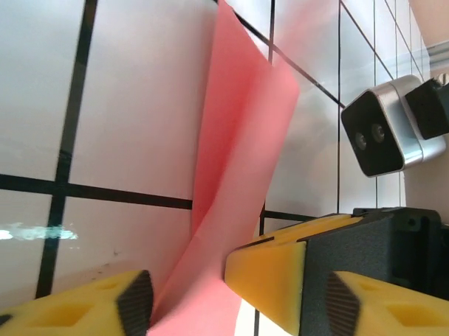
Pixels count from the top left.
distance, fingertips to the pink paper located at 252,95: 3.9 inches
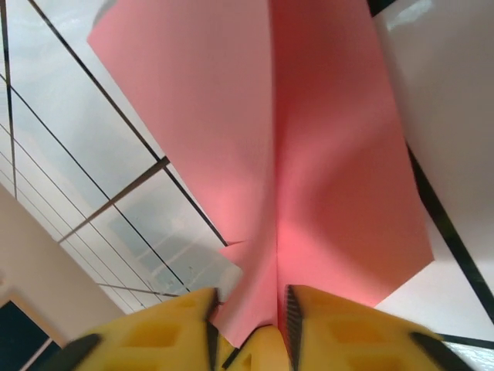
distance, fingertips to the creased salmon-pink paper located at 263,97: 2.4 inches
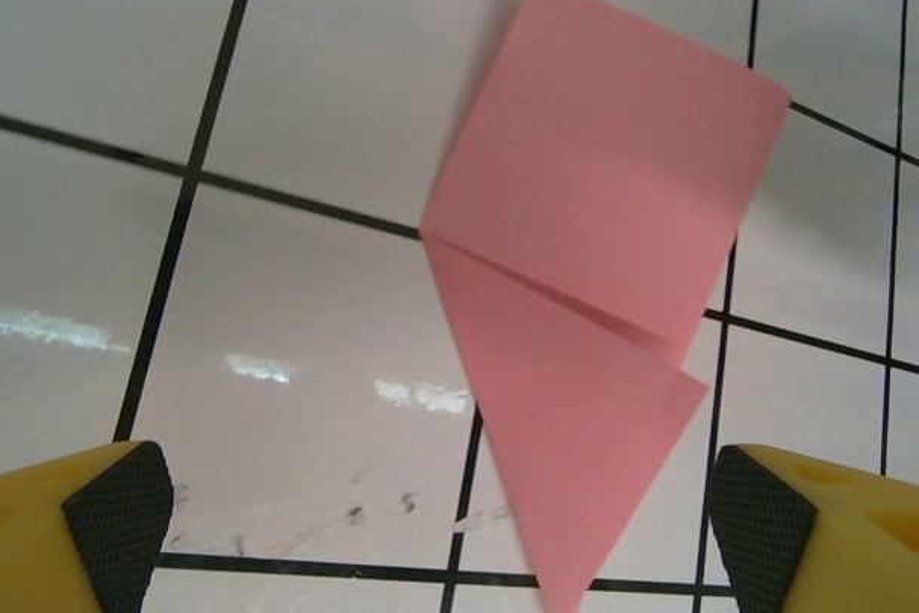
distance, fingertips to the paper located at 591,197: 5.2 inches
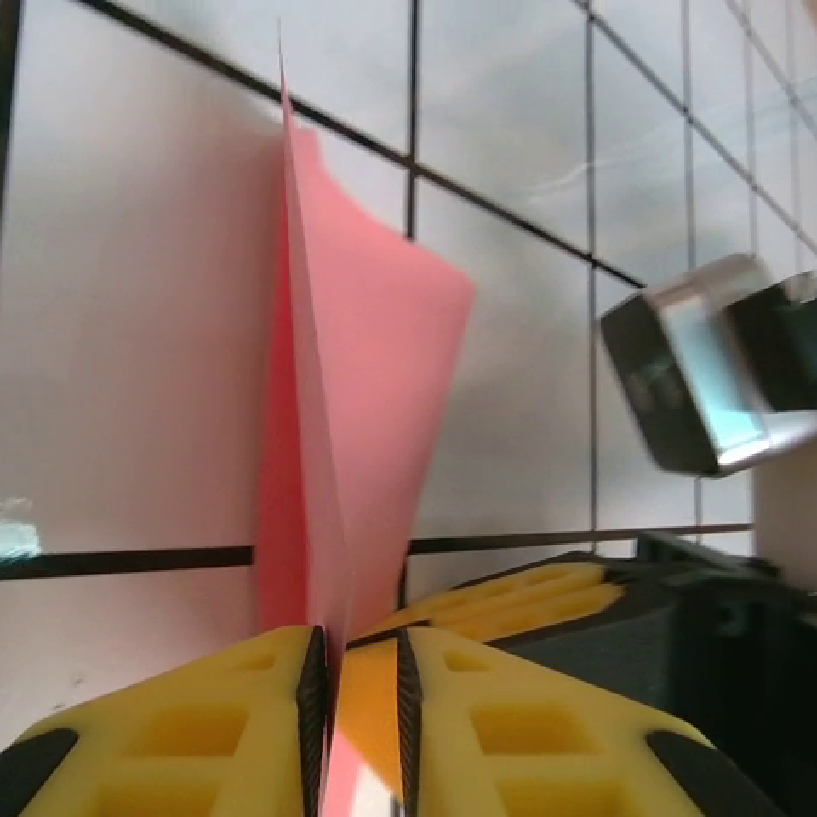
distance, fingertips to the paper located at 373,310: 3.7 inches
